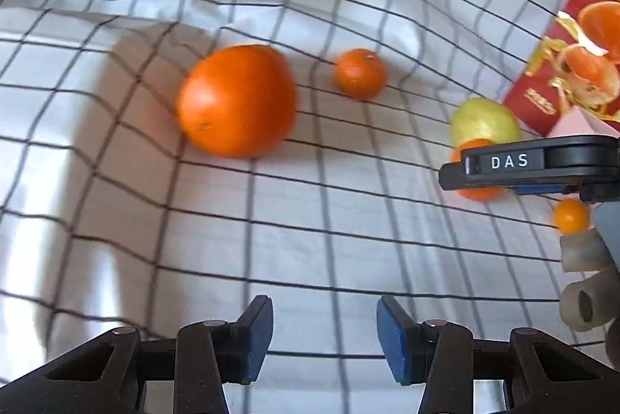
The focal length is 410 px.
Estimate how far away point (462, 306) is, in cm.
24.3
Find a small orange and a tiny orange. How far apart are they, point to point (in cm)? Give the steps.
Small orange: at (359, 71), depth ≈ 33.6 cm
Tiny orange: at (570, 216), depth ≈ 32.1 cm
Difference in the image plane ≈ 22.7 cm
Depth difference = 33.6 - 32.1 = 1.5 cm
Total distance = sqrt(difference in the image plane^2 + depth difference^2) = sqrt(22.7^2 + 1.5^2) = 22.7 cm
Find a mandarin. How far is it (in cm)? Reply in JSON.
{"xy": [237, 99], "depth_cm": 21.7}
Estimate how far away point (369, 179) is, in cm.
29.2
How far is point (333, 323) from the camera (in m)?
0.208
